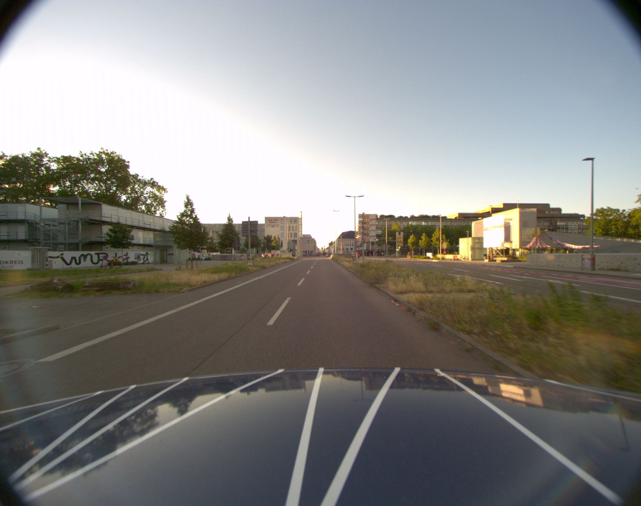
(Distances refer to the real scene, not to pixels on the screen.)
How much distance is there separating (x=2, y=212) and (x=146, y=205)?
68.4ft

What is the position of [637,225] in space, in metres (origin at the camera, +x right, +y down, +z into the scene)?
(92.96, -8.72, 66.17)

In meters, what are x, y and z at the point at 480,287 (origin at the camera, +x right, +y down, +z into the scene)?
(5.69, 1.14, 8.09)

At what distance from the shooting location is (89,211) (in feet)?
104

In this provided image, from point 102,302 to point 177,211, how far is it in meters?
11.9

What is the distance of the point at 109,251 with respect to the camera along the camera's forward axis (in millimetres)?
31241

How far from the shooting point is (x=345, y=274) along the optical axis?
16362 mm

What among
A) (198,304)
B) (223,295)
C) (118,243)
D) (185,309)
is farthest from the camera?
(118,243)

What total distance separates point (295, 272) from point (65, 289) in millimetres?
12664

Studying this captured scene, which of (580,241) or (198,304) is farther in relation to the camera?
(580,241)

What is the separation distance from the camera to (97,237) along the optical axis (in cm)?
2962

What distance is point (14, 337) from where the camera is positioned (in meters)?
5.11

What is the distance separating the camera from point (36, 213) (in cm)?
3395

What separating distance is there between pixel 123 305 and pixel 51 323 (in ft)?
6.76

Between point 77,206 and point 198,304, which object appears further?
point 77,206

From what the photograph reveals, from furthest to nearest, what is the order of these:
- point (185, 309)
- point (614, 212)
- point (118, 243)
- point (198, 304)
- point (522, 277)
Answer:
point (614, 212)
point (118, 243)
point (522, 277)
point (198, 304)
point (185, 309)

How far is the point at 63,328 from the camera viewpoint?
5.62m

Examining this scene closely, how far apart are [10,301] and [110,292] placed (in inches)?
125

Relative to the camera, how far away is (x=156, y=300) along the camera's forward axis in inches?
345

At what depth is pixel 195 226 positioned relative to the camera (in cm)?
1809

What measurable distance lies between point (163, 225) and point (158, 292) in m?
42.0

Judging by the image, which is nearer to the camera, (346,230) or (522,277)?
(522,277)

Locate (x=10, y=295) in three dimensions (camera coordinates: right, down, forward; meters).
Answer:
(-13.32, 1.69, 9.62)
